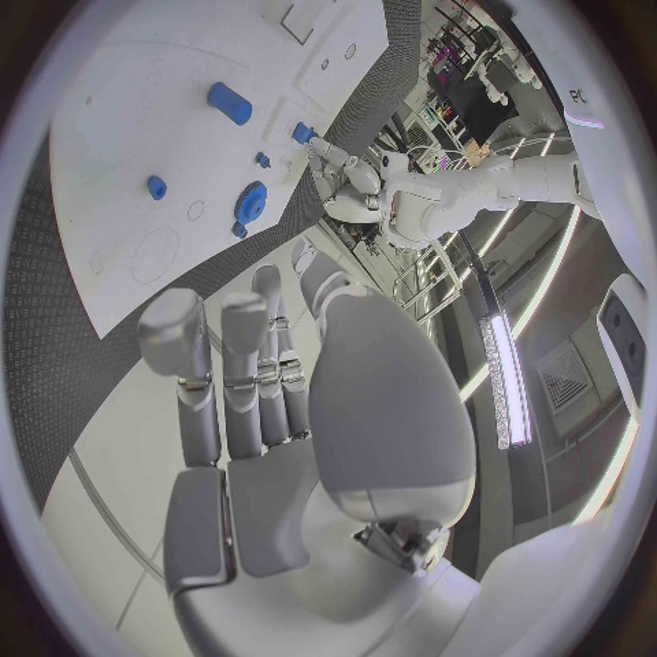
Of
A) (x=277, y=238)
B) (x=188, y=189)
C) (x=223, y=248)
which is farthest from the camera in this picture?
(x=277, y=238)

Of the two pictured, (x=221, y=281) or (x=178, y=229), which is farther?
(x=221, y=281)

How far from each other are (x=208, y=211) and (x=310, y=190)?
0.335 m

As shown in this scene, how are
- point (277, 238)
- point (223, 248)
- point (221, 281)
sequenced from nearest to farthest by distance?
point (223, 248) < point (221, 281) < point (277, 238)

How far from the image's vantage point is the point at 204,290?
1.068 feet

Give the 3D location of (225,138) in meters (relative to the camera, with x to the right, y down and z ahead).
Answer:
(-0.100, -0.155, 0.137)

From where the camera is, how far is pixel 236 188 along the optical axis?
0.690ft

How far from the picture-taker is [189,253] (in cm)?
21.3

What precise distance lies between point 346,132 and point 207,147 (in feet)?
1.172

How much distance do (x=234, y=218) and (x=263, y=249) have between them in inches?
8.76

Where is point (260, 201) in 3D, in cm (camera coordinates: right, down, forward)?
(-9.6, -15.7, 25.5)

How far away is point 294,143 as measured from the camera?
232mm

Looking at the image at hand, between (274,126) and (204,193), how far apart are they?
0.350 feet

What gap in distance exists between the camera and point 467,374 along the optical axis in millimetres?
1777

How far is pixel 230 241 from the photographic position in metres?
0.293

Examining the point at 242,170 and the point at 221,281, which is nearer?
the point at 242,170

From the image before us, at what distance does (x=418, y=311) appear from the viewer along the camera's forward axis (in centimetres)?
237.4

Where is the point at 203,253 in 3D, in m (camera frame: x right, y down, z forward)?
(-0.184, -0.091, 0.243)

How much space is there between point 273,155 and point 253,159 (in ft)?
0.126

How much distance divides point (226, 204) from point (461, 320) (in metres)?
2.826

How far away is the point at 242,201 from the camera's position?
9.06 inches

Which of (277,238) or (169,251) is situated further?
(277,238)

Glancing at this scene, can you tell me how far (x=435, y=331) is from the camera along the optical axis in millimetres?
2194
